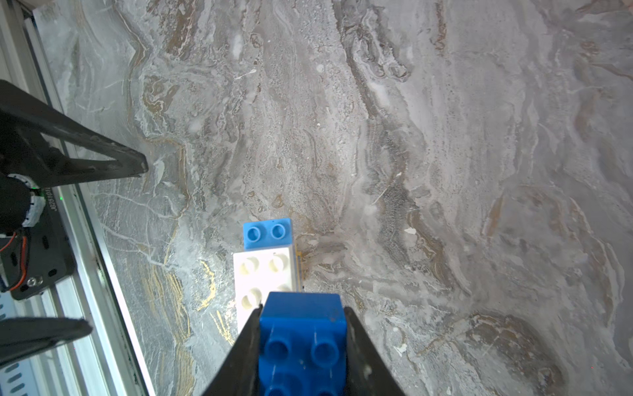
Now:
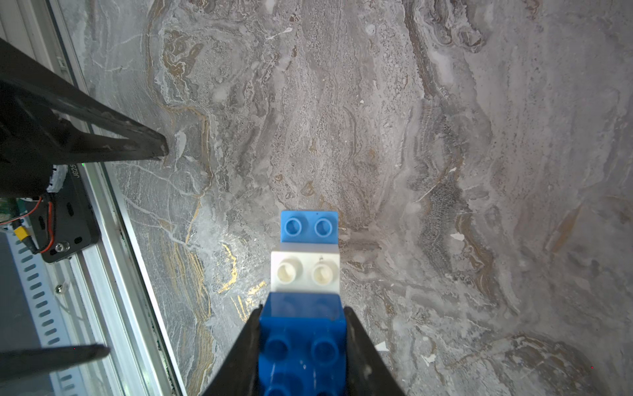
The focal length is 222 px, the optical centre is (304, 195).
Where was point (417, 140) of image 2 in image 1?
[367, 152]
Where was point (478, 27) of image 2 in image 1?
[403, 63]
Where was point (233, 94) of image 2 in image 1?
[207, 125]
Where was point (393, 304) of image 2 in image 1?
[363, 300]
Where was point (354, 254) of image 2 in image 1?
[324, 256]
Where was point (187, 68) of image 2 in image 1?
[165, 105]
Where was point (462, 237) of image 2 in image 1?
[414, 230]
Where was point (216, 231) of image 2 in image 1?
[194, 249]
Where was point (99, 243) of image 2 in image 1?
[74, 274]
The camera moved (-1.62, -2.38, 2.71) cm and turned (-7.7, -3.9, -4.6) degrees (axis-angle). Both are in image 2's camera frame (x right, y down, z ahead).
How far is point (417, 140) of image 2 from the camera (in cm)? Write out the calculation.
Same point in image 1: (367, 152)
Lens distortion: small
Corrected for the turn = (367, 152) rotated by (7.7, 3.9, 4.6) degrees = (391, 125)
Disparity in x = 391 - 417 = -26 px
Pixels from centre = 391 - 304 = 87 px
Depth = (focal length * move right - pixels from centre * move ahead) / disparity = (222 * (-1.62) - 87 * 2.71) / (-26) = (-359.64 - 235.77) / (-26) = -595.41 / (-26) = 22.9 cm
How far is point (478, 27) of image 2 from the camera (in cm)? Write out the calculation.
Same point in image 1: (403, 63)
Lens distortion: small, but non-square pixels can throw off triangulation
Estimated depth ~ 21.9 cm
